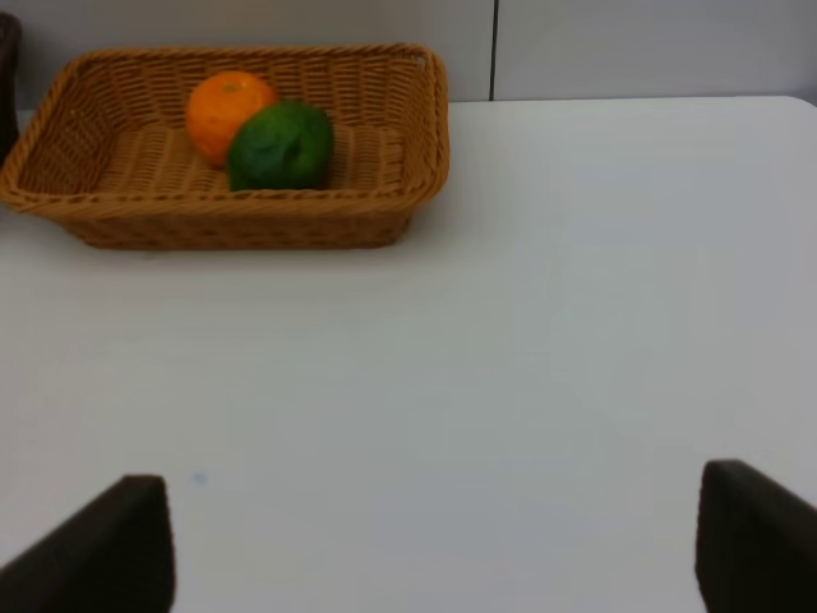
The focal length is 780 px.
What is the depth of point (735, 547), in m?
0.11
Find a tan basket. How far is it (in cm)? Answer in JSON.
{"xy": [383, 217], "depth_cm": 51.2}
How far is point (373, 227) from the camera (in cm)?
52.5
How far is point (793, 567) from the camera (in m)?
0.09
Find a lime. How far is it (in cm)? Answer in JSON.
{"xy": [282, 143], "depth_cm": 52.3}
